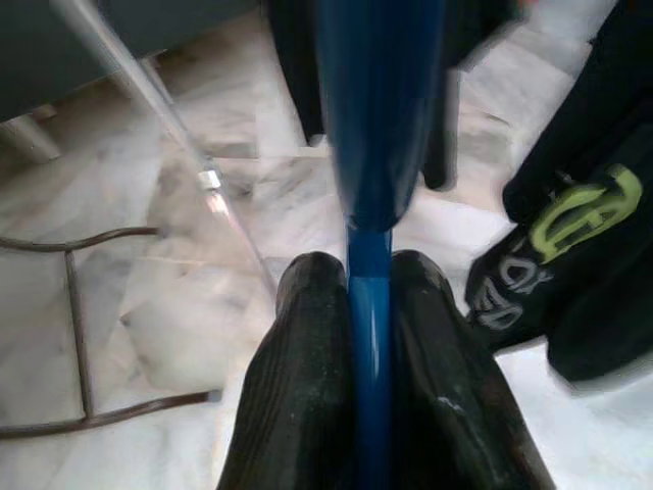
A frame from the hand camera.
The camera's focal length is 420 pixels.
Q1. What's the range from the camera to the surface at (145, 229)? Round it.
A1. Approx. 41 in

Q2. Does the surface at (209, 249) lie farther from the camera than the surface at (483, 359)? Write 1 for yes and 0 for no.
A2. 1

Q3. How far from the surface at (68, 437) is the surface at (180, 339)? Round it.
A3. Approx. 12 in

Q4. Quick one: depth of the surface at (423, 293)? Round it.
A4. Approx. 3 in

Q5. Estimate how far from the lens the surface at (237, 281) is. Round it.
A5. Approx. 39 in

